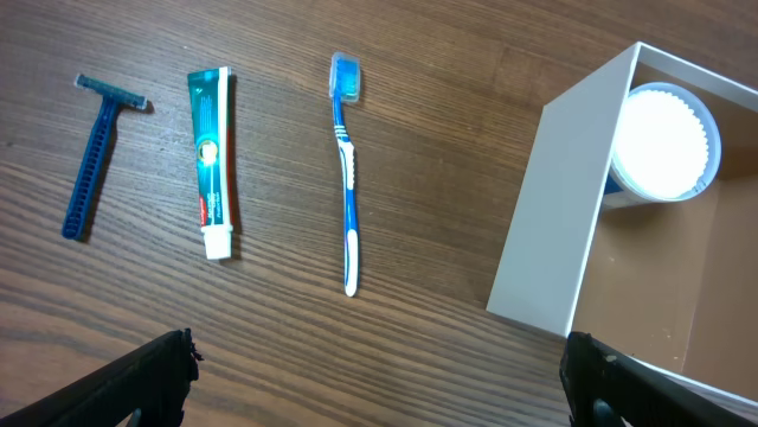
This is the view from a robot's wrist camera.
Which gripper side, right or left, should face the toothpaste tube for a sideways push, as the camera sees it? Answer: left
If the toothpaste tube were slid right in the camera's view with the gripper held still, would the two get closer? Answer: yes
